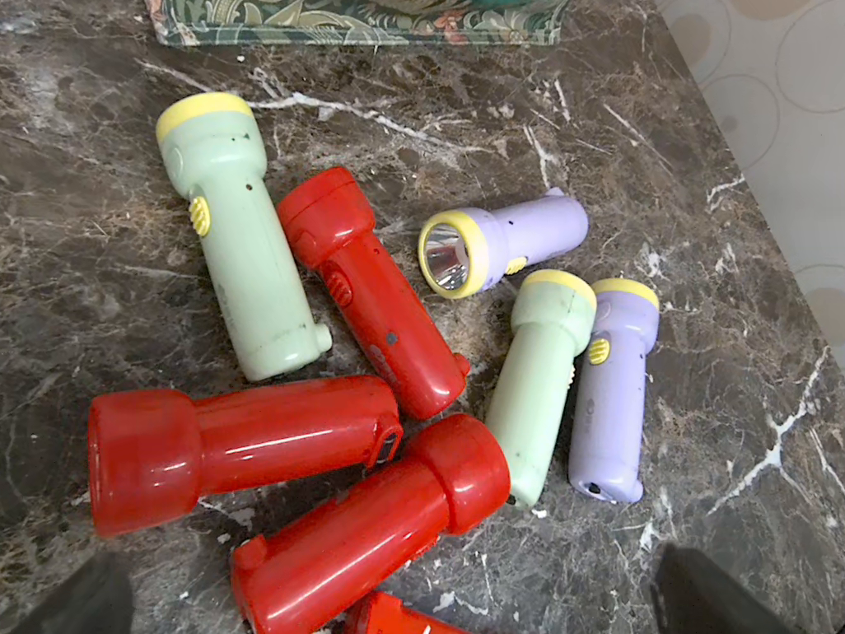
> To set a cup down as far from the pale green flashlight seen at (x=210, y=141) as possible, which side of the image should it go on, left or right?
Right
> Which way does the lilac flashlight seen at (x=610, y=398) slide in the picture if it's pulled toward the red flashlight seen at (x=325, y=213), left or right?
Left
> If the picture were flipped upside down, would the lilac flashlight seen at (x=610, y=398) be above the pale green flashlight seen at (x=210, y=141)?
Yes
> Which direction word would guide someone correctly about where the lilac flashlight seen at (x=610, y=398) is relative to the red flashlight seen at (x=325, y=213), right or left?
Right
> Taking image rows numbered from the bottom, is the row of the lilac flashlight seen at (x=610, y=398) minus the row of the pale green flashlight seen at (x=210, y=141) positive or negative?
Negative
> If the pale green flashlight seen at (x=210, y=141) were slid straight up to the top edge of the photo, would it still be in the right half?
No
